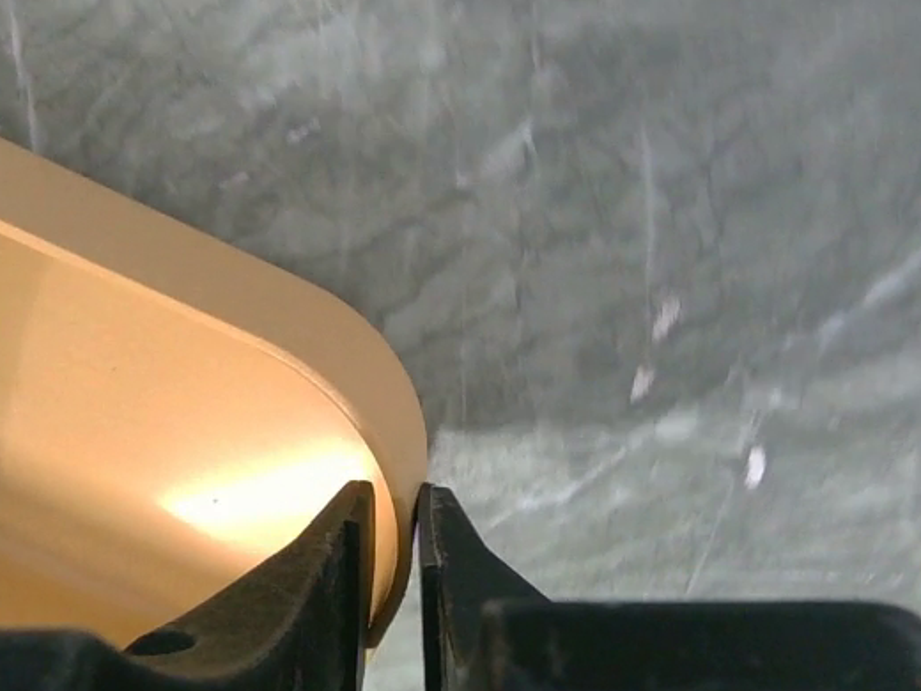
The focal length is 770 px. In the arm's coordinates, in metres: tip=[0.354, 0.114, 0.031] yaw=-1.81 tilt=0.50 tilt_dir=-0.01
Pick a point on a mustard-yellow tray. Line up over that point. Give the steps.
Mustard-yellow tray: pixel (176, 392)
Spot straight below the gripper: (410, 461)
Gap right in the picture: about -0.053 m
Gap up in the picture: about 0.012 m
Picture right, in the arm's axes = (cos(yaw), sin(yaw)) = (cos(-1.81), sin(-1.81)) = (-0.237, -0.972)
Picture up, in the arm's axes = (-sin(yaw), cos(yaw)) = (0.972, -0.237)
Move = gap right * picture right + gap up * picture up = -0.053 * (-0.237, -0.972) + 0.012 * (0.972, -0.237) = (0.024, 0.049) m
Goal = tip + move = (0.354, 0.114) + (0.024, 0.049) = (0.378, 0.163) m
Distance to move = sqrt(0.024^2 + 0.049^2) = 0.055 m
Lined up to begin with (within 0.02 m)? 0.055 >= 0.02, so no
